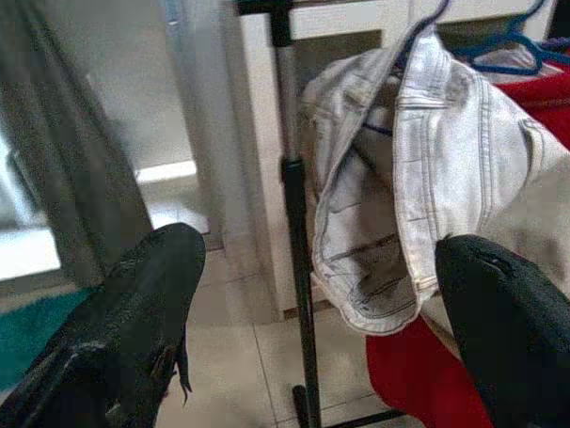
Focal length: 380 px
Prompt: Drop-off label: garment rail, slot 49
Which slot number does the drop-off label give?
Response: Slot 49

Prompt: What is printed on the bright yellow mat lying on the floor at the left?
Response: The mat on the left is teal, not yellow, and no print can be seen on it.

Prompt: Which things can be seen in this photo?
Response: There is a pale garment on a hanger, red fabric, blue hangers, a black and silver rack pole, a grey curtain, a teal mat and a tiled floor.

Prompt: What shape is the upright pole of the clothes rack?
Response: It is a long, thin, straight rod.

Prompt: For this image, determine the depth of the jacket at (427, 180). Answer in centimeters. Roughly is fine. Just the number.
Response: 30

